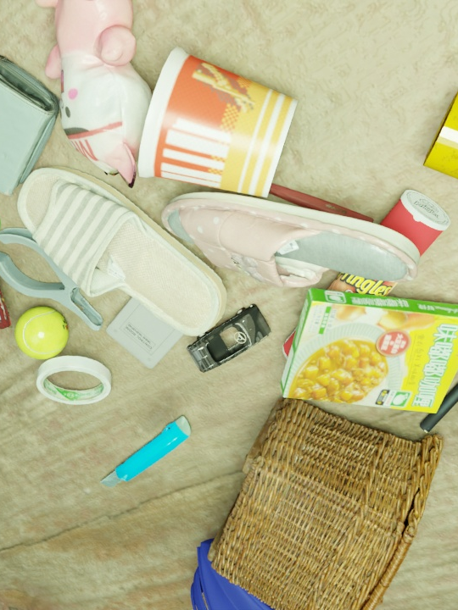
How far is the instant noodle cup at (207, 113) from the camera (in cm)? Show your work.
Edges: (149, 105), (283, 148)
Real size parallel to the image plane ≈ 13.3 cm
Size in pixels = √((283 − 149)² + (148 − 105)²) = 141 px
Focal length ≈ 780 px
Depth = focal length × real size / size in pixels = 780 × 13.3 / 141 = 73.6 cm
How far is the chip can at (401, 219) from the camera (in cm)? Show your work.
Edges: (415, 190), (283, 355)
Real size parallel to the image plane ≈ 21.3 cm
Size in pixels = √((415 − 283)² + (355 − 190)²) = 211 px
Depth = focal length × real size / size in pixels = 780 × 21.3 / 211 = 78.7 cm
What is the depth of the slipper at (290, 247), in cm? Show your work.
Edges: (161, 219), (416, 273)
Real size parallel to the image plane ≈ 25.0 cm
Size in pixels = √((416 − 161)² + (273 − 219)²) = 261 px
Depth = focal length × real size / size in pixels = 780 × 25.0 / 261 = 74.7 cm
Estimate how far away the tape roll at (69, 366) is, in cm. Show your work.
Edges: (35, 380), (111, 380)
Real size parallel to the image plane ≈ 9.4 cm
Size in pixels = 111 − 35 = 76 px
Depth = focal length × real size / size in pixels = 780 × 9.4 / 76 = 96.5 cm
